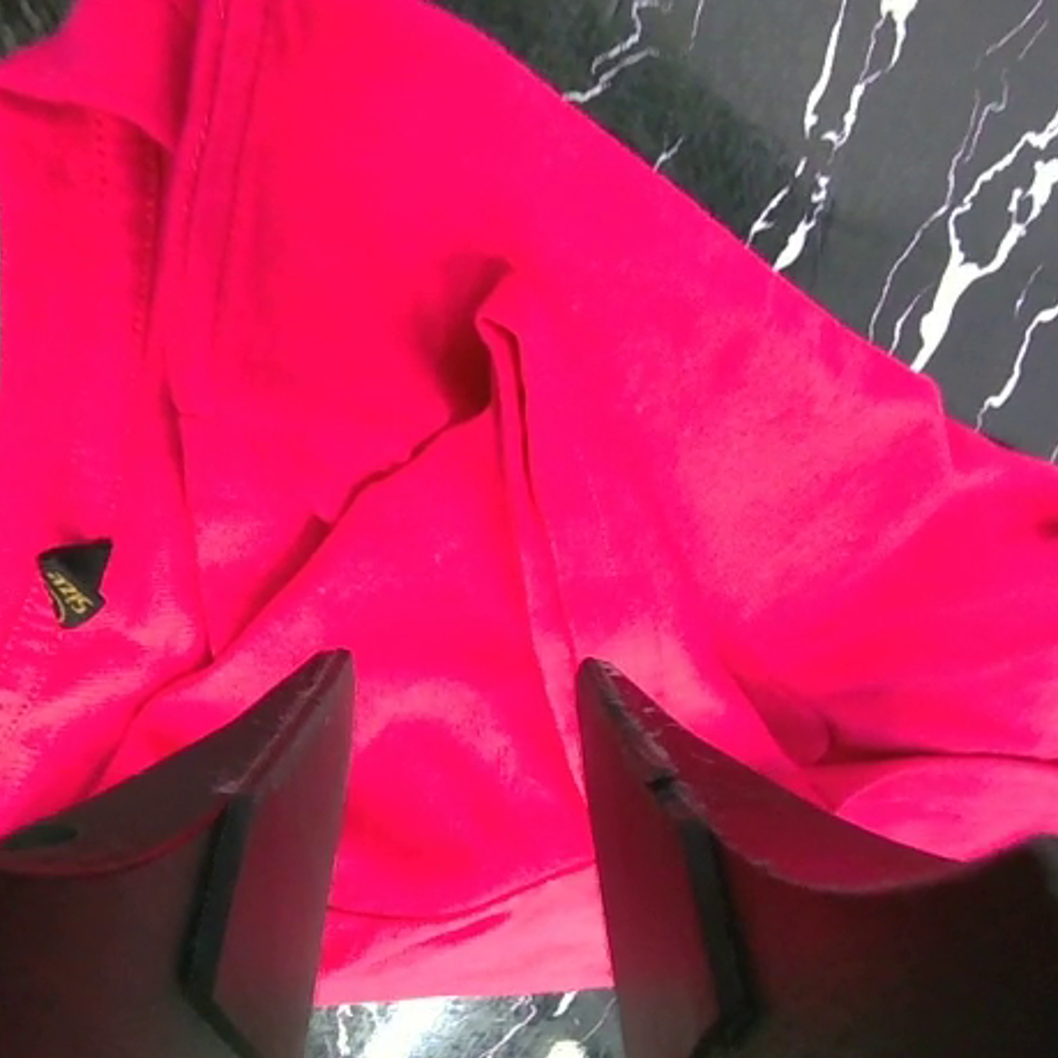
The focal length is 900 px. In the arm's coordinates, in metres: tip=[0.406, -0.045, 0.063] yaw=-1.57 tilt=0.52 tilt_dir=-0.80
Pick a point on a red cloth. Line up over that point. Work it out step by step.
Red cloth: pixel (397, 379)
Where the gripper would land: (394, 572)
Offset right in the picture ≈ 0.003 m
Offset up in the picture ≈ 0.038 m
Picture right, in the arm's axes = (cos(yaw), sin(yaw)) = (cos(-1.57), sin(-1.57)) = (0.001, -1.000)
Picture up, in the arm's axes = (-sin(yaw), cos(yaw)) = (1.000, 0.001)
Move = offset right · picture right + offset up · picture up = 0.003 · (0.001, -1.000) + 0.038 · (1.000, 0.001) = (0.038, -0.003) m
New position = tip + move = (0.406, -0.045) + (0.038, -0.003) = (0.444, -0.048) m
Length of the move = √(0.038² + (-0.003)²) = 0.038 m
Lined up before moving (within 0.02 m)? 0.038 ≥ 0.02, so no
